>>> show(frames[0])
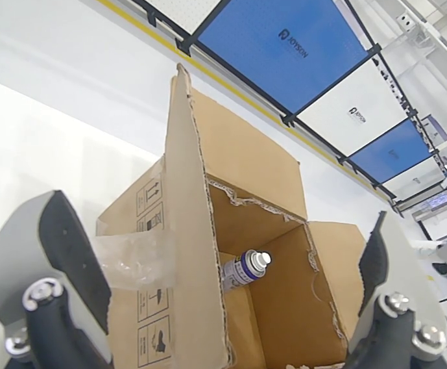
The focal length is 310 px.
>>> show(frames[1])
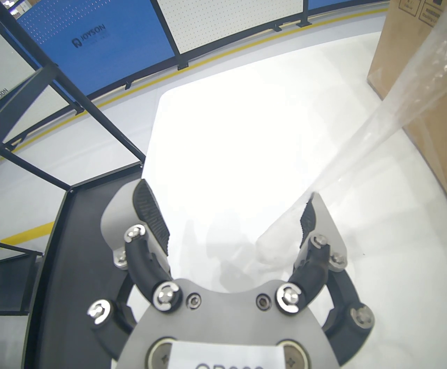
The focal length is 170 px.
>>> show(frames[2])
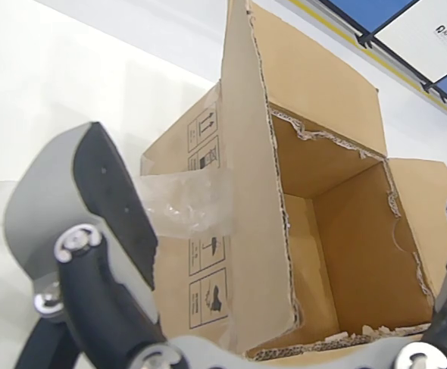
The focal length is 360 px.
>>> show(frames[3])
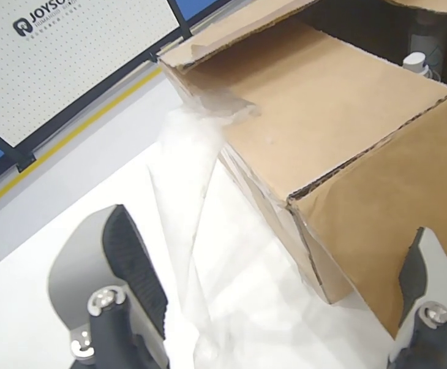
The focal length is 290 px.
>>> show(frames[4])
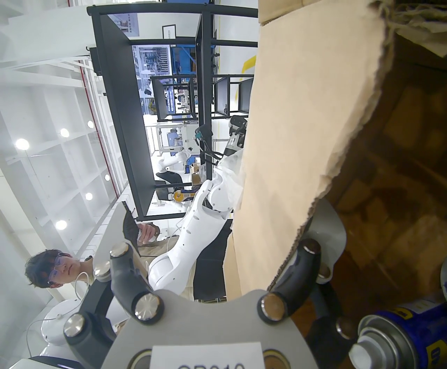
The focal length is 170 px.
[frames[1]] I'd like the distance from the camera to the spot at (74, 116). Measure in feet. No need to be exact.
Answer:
roughly 6ft
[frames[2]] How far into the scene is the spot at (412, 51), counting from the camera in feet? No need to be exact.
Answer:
roughly 10ft
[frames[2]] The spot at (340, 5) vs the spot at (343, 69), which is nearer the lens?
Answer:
the spot at (343, 69)
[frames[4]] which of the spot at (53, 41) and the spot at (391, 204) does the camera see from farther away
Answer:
the spot at (53, 41)
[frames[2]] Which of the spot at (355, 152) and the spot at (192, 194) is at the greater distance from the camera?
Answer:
the spot at (355, 152)
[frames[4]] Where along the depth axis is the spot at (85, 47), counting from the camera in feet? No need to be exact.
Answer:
roughly 9ft
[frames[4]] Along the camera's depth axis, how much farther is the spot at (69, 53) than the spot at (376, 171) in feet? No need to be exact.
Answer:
roughly 8ft
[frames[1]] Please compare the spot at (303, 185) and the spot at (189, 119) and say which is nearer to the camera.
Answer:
the spot at (303, 185)
